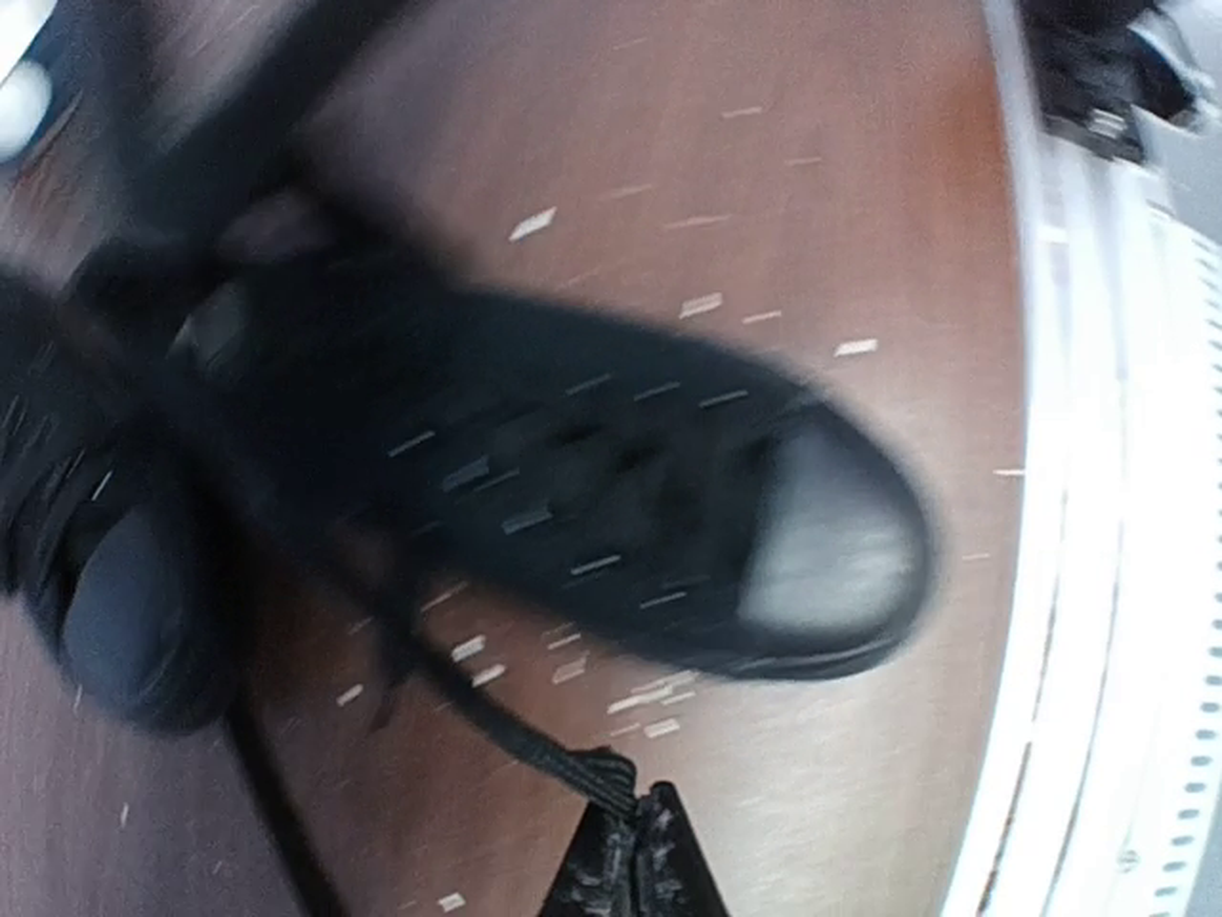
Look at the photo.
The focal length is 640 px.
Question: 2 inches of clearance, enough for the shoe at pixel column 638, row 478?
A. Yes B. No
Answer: B. No

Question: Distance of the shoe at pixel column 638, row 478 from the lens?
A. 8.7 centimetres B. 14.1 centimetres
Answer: B. 14.1 centimetres

